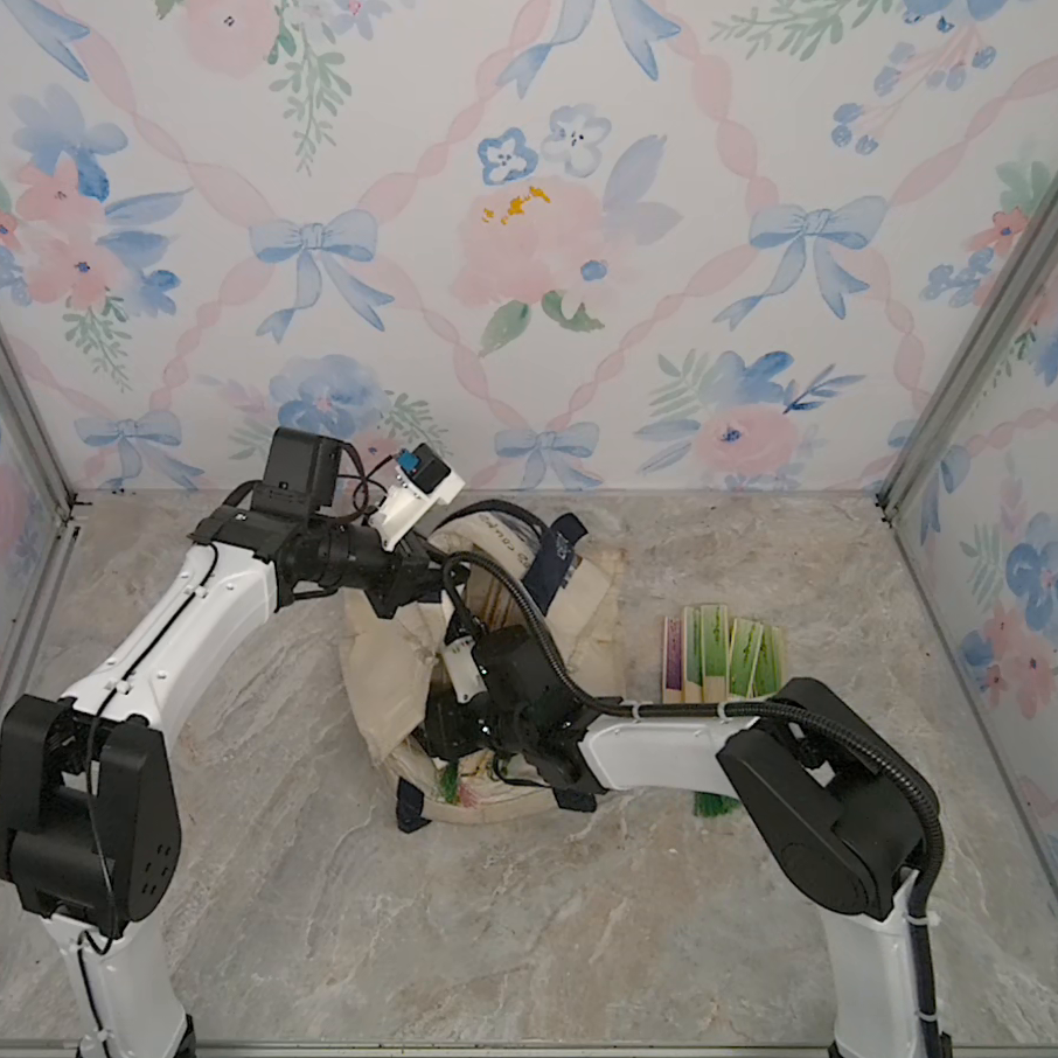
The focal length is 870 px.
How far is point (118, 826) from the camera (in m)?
0.489
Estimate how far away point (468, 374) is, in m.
1.128
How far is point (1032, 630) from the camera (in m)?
0.998
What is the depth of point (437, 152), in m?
0.914
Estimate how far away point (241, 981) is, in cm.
83.2
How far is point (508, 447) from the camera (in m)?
1.211
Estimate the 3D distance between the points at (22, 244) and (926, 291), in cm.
104.5
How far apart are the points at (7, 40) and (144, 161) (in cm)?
15.2
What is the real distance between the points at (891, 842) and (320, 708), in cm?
63.8
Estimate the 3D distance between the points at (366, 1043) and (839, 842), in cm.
49.6
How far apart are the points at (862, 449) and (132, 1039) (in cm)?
113.2
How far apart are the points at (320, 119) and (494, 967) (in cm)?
86.2
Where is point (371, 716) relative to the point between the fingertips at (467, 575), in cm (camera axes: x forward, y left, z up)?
6.2, 9.6, -14.6
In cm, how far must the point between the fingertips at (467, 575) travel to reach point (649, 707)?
23.1
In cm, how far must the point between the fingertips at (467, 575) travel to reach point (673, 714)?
25.6
